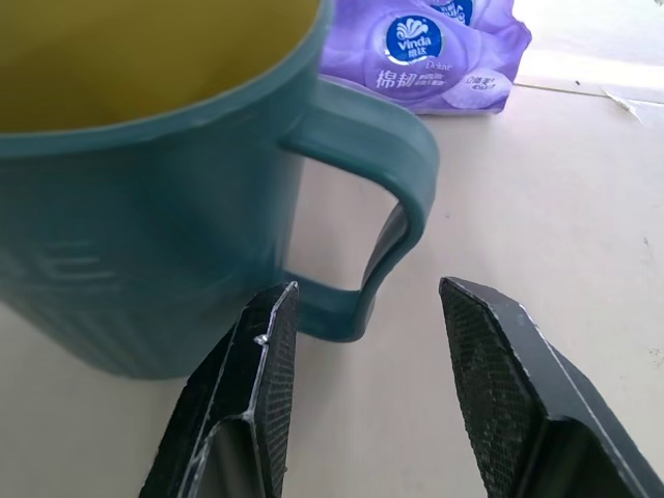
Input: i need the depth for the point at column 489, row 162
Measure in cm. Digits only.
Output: 19.4
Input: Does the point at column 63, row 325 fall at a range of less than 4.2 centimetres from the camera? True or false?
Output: false
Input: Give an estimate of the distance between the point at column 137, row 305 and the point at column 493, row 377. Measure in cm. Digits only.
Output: 6.8
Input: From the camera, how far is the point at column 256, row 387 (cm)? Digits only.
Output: 6.1
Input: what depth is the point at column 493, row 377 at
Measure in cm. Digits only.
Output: 6.8
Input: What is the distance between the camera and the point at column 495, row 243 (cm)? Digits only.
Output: 16.4
